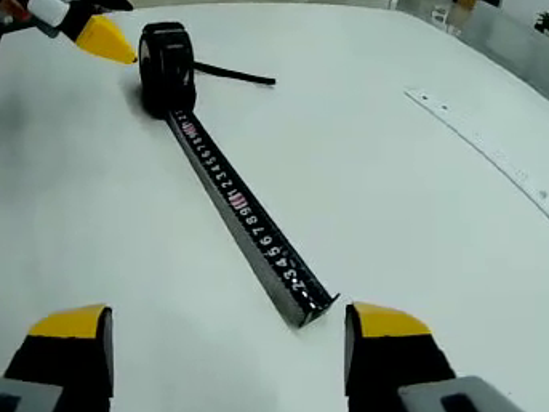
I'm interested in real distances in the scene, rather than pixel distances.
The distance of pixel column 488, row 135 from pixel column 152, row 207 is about 48.5 centimeters.
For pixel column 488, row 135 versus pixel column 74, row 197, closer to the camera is pixel column 74, row 197.
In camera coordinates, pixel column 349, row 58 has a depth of 53.5 centimeters.
